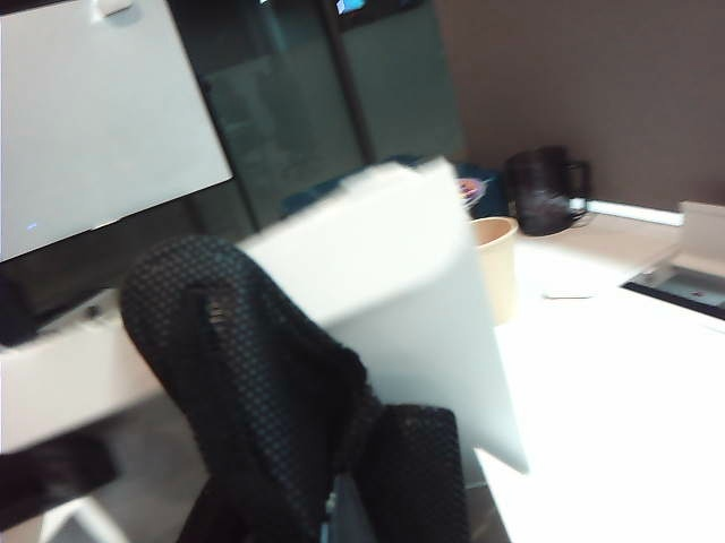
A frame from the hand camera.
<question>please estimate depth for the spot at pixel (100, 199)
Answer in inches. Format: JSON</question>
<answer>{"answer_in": 89.5}</answer>
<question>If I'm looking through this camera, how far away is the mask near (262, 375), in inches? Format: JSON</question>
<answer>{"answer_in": 3.0}</answer>
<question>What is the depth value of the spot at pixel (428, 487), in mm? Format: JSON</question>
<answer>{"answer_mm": 91}</answer>
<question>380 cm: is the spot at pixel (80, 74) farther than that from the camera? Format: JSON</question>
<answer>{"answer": false}</answer>
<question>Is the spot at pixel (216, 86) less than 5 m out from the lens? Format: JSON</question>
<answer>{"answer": true}</answer>
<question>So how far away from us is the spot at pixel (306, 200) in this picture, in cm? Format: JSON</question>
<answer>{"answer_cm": 86.7}</answer>
